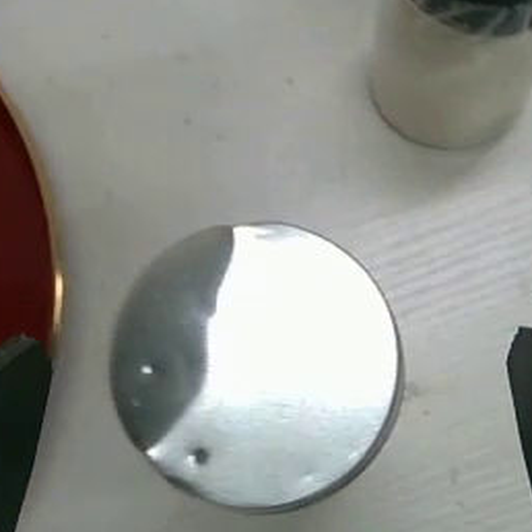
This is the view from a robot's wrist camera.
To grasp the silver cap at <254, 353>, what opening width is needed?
0.056 m
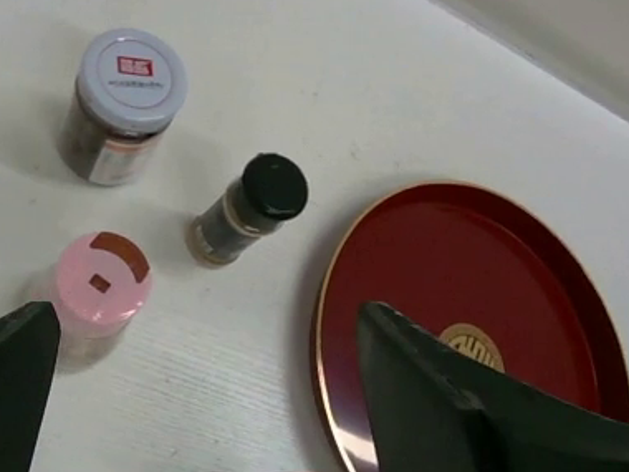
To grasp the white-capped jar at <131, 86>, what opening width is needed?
0.056 m
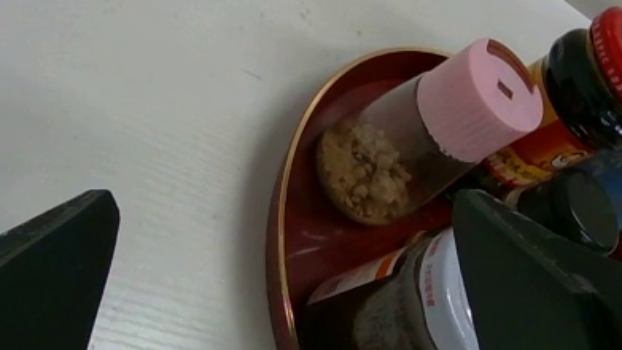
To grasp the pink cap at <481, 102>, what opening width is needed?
0.054 m
